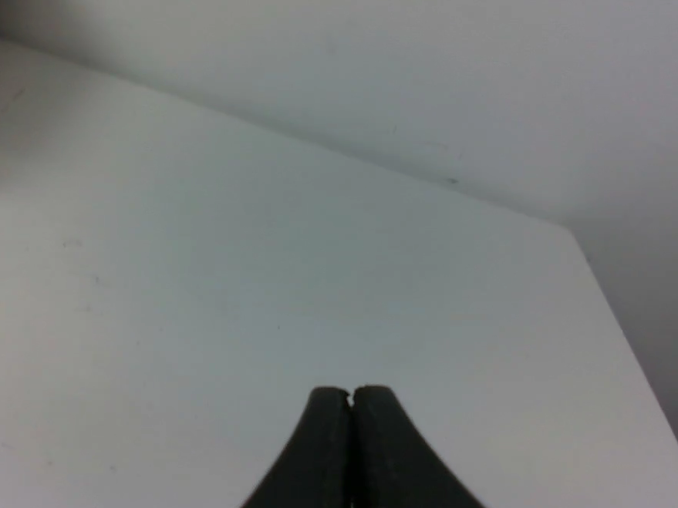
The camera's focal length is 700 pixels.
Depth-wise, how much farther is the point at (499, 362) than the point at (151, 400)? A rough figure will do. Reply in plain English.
Along the optical axis, the point at (499, 362) is offset behind the point at (151, 400) by 12 cm.
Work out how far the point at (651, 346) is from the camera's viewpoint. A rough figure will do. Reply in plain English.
In this image, the depth of the point at (651, 346) is roughly 73 cm.
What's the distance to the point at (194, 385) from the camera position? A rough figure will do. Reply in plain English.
Relative to the camera, the point at (194, 385) sits at a depth of 33 cm.
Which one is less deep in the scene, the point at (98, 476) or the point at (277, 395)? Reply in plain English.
Between the point at (277, 395) and the point at (98, 476), the nearer to the camera turns out to be the point at (98, 476).
